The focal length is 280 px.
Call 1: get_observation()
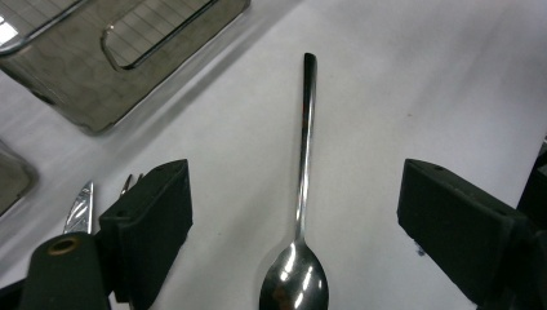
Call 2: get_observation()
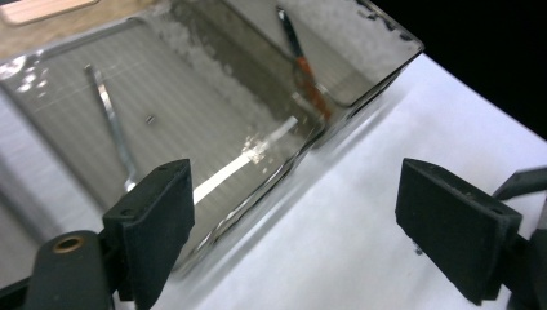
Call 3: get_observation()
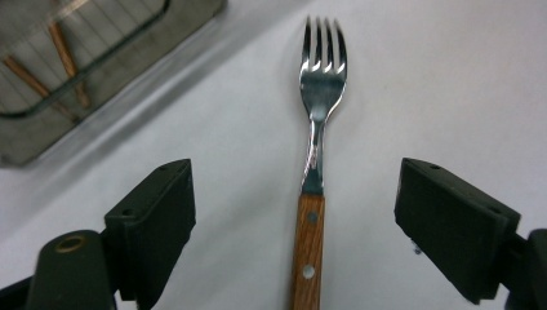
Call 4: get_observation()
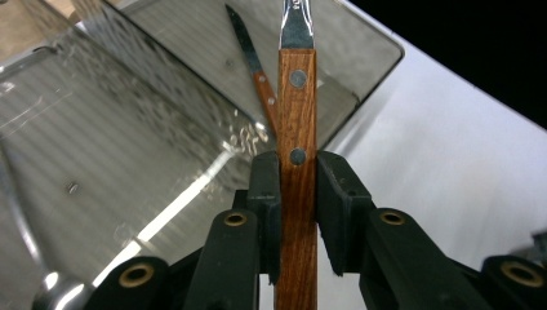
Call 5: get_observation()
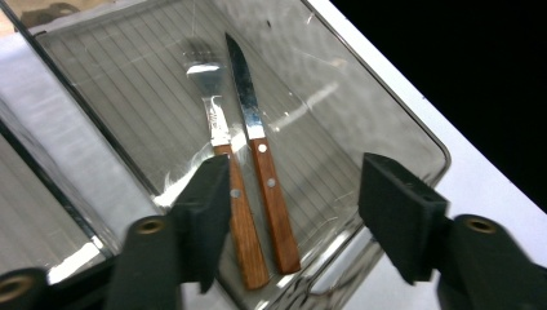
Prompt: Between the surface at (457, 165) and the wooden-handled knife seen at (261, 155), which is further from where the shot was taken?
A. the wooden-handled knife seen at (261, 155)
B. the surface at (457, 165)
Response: B

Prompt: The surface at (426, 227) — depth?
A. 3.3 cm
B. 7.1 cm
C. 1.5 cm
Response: B

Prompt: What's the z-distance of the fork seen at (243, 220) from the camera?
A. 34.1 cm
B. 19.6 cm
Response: B

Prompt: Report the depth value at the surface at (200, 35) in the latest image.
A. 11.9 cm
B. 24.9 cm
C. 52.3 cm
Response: B

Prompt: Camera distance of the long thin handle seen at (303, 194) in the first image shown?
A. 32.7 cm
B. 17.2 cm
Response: B

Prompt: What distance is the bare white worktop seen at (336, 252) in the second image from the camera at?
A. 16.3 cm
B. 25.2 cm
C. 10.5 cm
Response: B

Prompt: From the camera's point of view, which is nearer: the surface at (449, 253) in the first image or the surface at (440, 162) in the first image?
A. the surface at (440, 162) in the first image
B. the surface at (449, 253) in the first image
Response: B

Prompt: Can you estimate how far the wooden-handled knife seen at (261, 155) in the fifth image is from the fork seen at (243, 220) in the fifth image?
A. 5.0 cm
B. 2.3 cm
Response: A

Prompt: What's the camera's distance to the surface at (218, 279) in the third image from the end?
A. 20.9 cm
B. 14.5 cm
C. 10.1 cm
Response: B

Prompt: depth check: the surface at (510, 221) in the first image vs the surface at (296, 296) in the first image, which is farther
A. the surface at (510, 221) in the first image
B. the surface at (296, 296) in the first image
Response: B

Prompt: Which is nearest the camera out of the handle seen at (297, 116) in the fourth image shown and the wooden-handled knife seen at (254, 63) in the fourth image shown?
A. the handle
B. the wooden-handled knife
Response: A

